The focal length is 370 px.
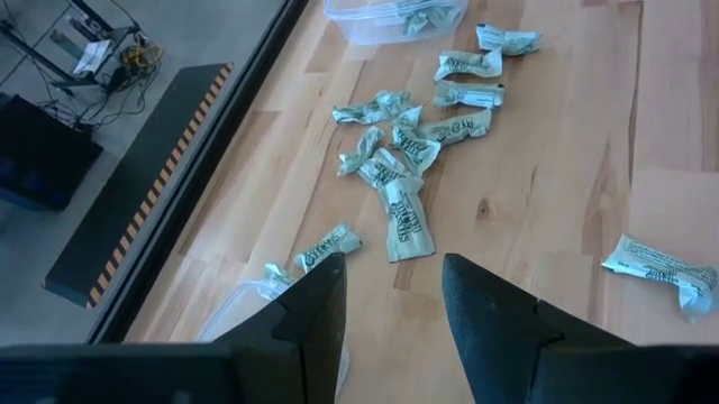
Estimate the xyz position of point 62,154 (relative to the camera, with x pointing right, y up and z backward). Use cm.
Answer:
(-173.6, 29.5, -207.9)

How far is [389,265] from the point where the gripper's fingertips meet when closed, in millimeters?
150

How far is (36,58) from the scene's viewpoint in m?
2.467

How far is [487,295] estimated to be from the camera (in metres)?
0.077

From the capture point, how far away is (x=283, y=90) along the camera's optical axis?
15.78 inches

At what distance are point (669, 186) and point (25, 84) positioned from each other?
3679 millimetres

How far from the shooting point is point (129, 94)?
2.457m

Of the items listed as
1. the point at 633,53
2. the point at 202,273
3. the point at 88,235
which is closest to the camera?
the point at 633,53

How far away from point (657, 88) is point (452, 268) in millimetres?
248

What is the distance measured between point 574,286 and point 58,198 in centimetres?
263.3

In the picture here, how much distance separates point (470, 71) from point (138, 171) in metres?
2.130

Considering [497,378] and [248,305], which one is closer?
[497,378]

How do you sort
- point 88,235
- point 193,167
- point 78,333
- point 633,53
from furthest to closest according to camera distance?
point 88,235, point 78,333, point 193,167, point 633,53

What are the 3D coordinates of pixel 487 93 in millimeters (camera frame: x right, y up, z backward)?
(96, 87, -281)

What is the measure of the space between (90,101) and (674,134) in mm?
3242

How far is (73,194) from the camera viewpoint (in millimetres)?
2132

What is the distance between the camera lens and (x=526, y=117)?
0.888 ft

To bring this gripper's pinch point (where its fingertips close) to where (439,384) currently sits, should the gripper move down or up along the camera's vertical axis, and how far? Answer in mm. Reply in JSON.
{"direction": "down", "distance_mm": 85}

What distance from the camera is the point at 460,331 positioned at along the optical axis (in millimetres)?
92

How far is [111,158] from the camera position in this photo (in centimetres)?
215.9

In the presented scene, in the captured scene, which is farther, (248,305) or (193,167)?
(193,167)

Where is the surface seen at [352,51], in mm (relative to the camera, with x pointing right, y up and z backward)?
(-11, 164, -387)

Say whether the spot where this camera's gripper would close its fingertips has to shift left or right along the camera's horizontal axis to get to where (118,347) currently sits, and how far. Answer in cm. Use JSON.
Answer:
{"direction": "left", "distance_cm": 3.4}

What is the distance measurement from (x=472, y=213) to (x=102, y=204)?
2.265 metres

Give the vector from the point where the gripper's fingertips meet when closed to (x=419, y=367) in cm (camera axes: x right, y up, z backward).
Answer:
(2.4, -7.9, -11.0)

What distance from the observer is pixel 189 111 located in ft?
6.743
